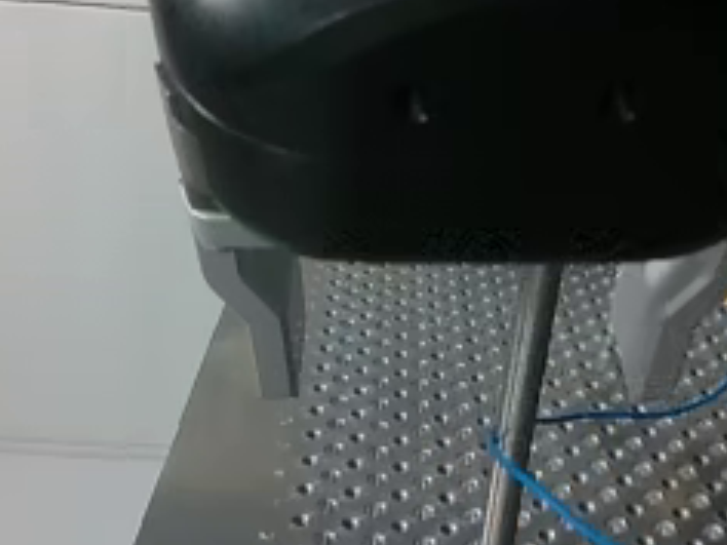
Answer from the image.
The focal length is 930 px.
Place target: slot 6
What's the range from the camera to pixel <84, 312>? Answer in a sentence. The depth at pixel <84, 312> is 136.7 cm.
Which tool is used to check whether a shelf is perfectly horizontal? A spirit level
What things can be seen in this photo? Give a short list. Gripper, metal rod, cable, perforated metal surface
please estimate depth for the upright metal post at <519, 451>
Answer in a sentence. In this image, the depth of the upright metal post at <519, 451> is roughly 28.7 cm.
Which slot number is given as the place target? The place target is slot 6.
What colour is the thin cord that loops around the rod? Blue
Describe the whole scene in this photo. A dark gripper body with two grey fingers hangs over a metal surface covered in rows of small holes. A metal rod runs between the fingers, with a blue cable wrapped around it. A plain, pale area fills the left side.
